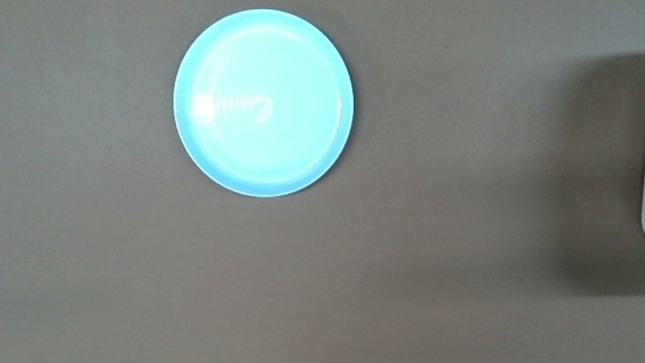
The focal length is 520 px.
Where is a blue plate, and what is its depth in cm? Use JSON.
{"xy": [262, 90], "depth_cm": 53.0}
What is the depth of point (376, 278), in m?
0.584
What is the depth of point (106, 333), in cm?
61.0
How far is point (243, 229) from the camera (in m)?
0.575
